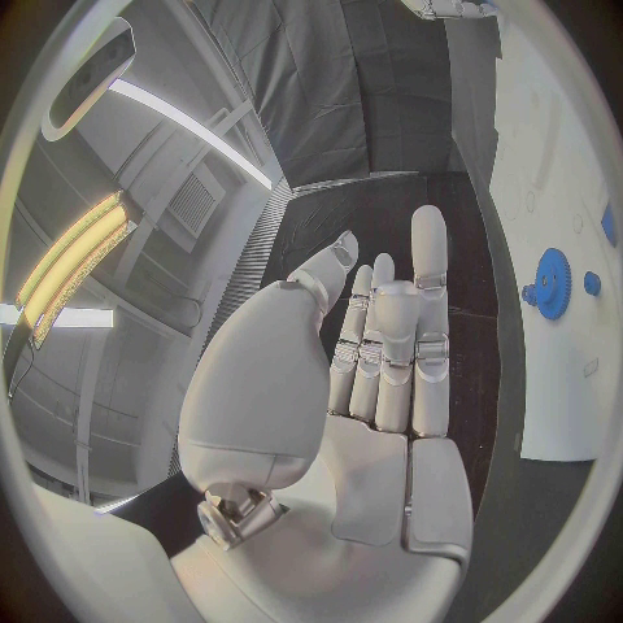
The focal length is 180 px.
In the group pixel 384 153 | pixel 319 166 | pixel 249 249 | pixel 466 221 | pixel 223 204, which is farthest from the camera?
pixel 223 204

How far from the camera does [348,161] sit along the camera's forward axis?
103.6 cm

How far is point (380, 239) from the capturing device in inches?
34.16

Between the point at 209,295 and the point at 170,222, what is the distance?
28.61 inches

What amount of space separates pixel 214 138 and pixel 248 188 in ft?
2.881

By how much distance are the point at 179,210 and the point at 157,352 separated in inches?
43.80

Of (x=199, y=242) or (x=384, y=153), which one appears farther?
(x=199, y=242)

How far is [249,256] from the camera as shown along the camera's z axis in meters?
1.329

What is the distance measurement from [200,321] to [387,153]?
183.1 centimetres

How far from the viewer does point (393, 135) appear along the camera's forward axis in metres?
0.832

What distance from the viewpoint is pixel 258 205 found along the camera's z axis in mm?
1638

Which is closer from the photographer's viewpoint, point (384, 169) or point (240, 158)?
point (384, 169)

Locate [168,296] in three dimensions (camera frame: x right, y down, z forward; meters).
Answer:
(-1.403, -0.123, 1.338)

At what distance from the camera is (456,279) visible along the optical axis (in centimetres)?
65.9

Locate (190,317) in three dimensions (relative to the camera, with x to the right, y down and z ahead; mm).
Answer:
(-1153, 35, 1392)

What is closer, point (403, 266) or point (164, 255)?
point (403, 266)

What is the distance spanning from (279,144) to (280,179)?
58.6cm

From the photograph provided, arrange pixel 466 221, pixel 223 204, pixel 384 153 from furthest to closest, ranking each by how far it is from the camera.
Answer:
pixel 223 204, pixel 384 153, pixel 466 221

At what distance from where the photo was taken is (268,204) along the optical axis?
1532mm

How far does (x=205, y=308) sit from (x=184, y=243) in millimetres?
611

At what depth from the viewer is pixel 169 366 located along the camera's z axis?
4.146 ft

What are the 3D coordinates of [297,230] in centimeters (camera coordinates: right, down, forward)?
(-11.7, -45.6, 116.6)

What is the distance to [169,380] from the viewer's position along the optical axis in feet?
4.035
